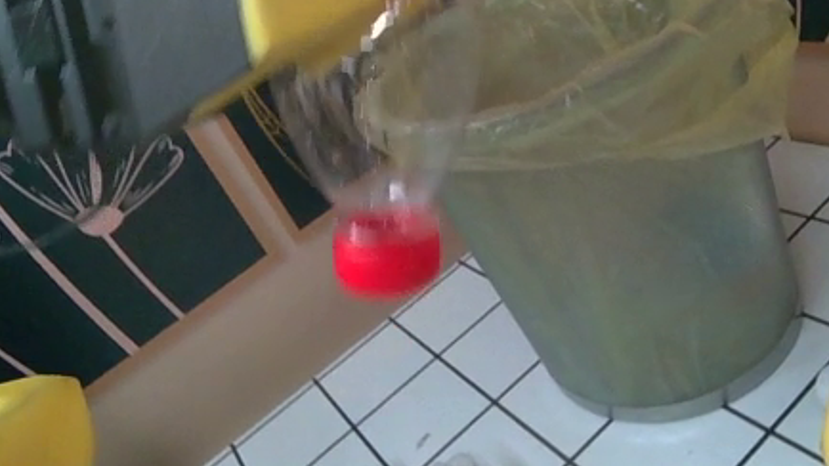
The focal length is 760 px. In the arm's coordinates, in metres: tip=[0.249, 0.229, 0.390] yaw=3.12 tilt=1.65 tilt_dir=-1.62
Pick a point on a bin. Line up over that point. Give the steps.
Bin: pixel (606, 193)
Where the gripper would land: below the picture
Offset right in the picture ≈ 0.031 m
Offset up in the picture ≈ 0.329 m
Picture right, in the arm's axes = (cos(yaw), sin(yaw)) = (cos(3.12), sin(3.12)) = (-1.000, 0.022)
Picture up, in the arm's axes = (-sin(yaw), cos(yaw)) = (-0.022, -1.000)
Move = offset right × picture right + offset up × picture up = 0.031 × (-1.000, 0.022) + 0.329 × (-0.022, -1.000) = (-0.038, -0.328) m
New position = tip + move = (0.249, 0.229) + (-0.038, -0.328) = (0.211, -0.099) m
Length of the move = √((-0.038)² + (-0.328)²) = 0.330 m
Lined up before the move (within 0.02 m)? 0.330 ≥ 0.02, so no
